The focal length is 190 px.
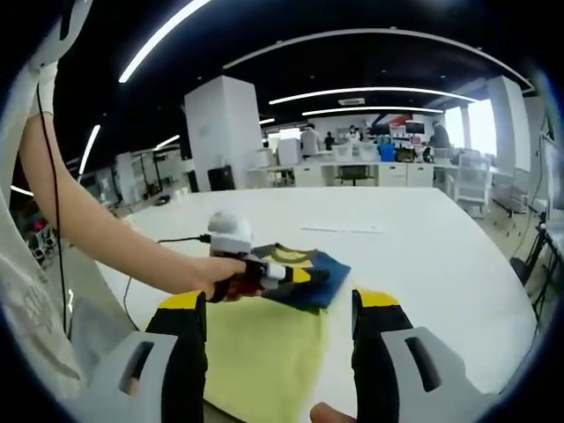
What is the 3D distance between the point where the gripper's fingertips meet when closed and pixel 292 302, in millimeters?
250

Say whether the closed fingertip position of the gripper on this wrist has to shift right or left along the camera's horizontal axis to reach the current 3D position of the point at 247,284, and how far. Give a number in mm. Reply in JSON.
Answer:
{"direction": "left", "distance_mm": 62}

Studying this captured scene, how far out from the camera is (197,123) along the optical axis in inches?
118.24

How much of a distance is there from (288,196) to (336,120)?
21.939 feet

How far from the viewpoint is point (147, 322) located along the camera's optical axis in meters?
0.30

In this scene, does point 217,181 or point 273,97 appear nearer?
point 217,181

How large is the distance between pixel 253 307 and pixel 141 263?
23.9cm

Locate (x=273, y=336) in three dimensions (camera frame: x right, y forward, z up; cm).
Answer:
(-0.8, 27.3, -21.6)

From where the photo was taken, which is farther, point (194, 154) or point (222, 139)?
point (194, 154)

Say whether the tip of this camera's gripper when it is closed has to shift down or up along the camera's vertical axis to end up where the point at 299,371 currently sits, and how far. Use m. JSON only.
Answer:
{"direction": "down", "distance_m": 0.180}

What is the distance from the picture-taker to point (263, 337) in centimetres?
27.1

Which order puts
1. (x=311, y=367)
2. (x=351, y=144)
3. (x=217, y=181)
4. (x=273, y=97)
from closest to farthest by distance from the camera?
(x=311, y=367), (x=351, y=144), (x=217, y=181), (x=273, y=97)

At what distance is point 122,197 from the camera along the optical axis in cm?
575.9

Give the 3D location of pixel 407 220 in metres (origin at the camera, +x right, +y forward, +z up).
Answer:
(0.483, 0.577, -0.033)

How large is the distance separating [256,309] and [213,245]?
0.17 metres

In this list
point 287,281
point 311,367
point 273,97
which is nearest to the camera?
point 311,367

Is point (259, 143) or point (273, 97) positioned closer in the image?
point (259, 143)

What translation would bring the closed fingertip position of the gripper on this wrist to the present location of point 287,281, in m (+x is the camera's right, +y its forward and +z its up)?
(0.004, 0.169, -0.061)

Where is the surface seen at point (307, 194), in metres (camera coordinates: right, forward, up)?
(0.168, 1.087, 0.103)

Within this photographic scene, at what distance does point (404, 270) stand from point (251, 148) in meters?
3.37

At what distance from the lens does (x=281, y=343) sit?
0.841ft

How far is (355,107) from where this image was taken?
567.0cm

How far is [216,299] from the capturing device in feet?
0.85

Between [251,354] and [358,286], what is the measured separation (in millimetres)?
256

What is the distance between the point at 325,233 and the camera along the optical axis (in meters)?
0.61

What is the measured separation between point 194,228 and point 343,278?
704mm

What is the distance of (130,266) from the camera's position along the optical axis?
176 mm
